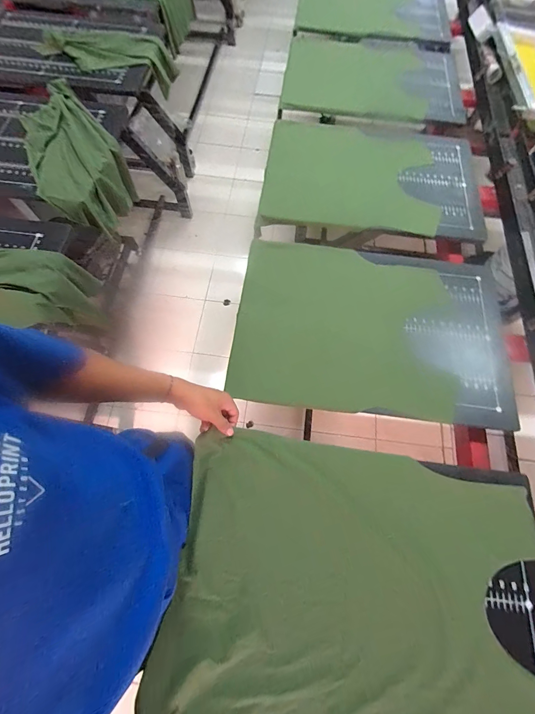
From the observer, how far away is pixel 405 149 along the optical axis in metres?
0.867

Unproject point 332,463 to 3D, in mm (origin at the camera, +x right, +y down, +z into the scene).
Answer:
(125, 201, 611)

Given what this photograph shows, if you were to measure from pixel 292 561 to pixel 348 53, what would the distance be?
1418 mm

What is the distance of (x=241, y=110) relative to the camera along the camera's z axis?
2001 millimetres

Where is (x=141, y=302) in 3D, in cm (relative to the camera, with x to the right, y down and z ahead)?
(-63.1, -28.0, 156.4)

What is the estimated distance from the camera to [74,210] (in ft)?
2.669

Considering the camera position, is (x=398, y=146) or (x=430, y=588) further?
(x=398, y=146)

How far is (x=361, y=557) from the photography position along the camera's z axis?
1.841ft

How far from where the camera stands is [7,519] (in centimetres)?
22.2

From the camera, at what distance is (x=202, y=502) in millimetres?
577

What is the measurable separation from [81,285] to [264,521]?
710 mm

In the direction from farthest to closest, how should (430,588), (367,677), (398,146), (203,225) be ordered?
1. (203,225)
2. (398,146)
3. (430,588)
4. (367,677)

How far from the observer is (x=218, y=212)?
180.9 cm

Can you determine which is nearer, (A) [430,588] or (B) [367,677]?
(B) [367,677]

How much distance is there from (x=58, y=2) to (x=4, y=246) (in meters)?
1.066

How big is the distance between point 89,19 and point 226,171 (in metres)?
0.903

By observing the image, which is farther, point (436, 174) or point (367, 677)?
point (436, 174)

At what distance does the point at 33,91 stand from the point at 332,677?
1.561 m

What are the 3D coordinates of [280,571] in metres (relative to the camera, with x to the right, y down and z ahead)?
(0.022, 0.359, 0.549)

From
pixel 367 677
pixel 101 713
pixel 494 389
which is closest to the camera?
pixel 101 713

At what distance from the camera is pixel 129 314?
1.547 m

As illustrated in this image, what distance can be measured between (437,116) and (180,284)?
1.254 meters

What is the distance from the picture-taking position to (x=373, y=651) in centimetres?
50.3
